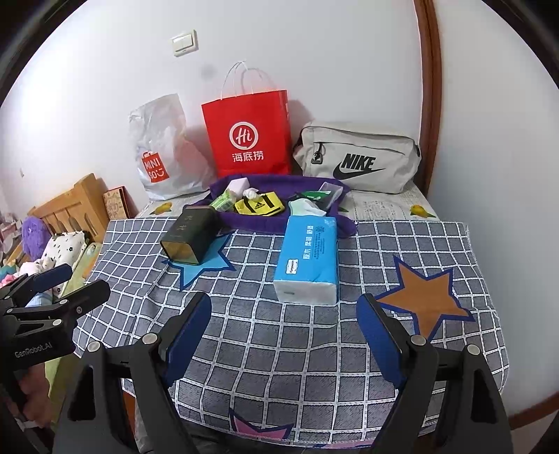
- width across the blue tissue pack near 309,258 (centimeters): 8.7
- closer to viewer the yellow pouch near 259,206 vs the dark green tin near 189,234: dark green tin
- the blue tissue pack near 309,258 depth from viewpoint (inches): 12.1
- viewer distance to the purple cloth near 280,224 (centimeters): 43.3
